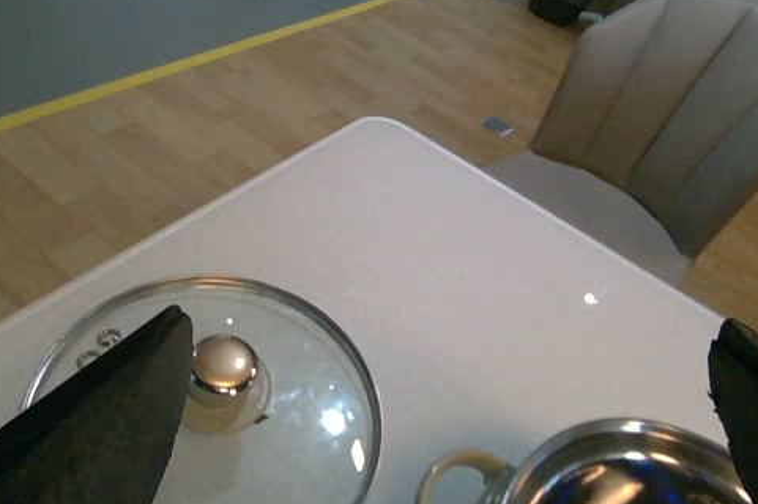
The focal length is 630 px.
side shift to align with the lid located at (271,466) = 3 in left.
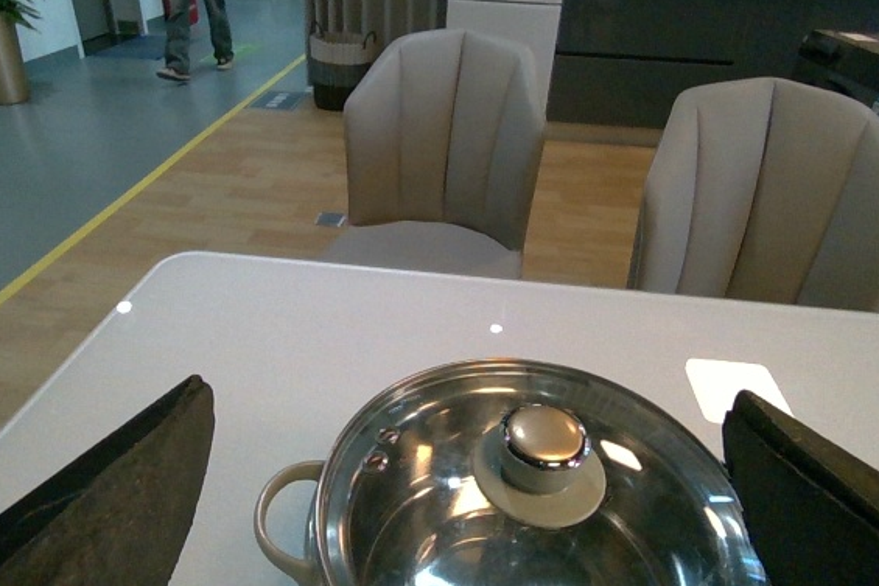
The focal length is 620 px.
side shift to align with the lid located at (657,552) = 5 in right.
